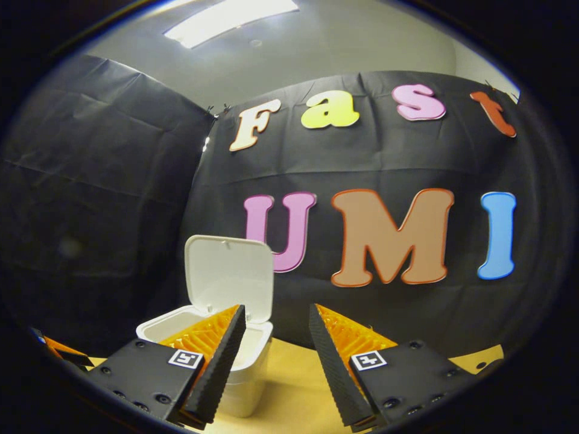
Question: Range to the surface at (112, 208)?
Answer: 64.8 cm

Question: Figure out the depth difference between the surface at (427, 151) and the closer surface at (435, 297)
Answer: 8.9 cm

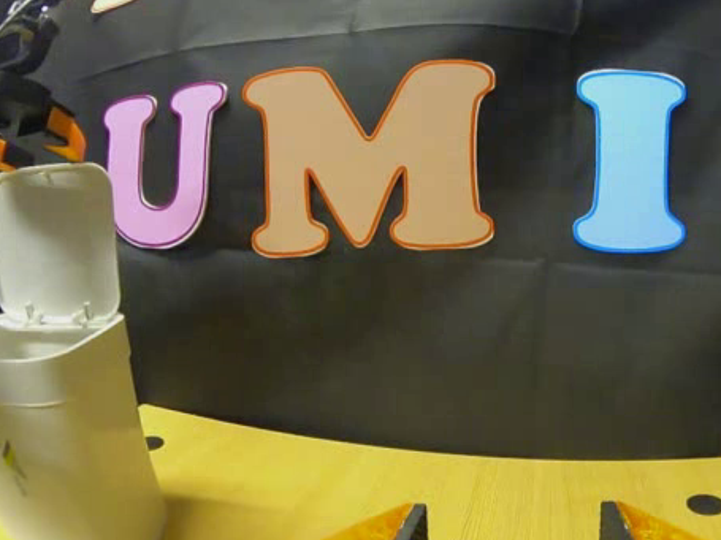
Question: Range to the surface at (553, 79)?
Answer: 64.6 cm

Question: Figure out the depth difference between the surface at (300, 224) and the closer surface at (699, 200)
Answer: 17.0 cm

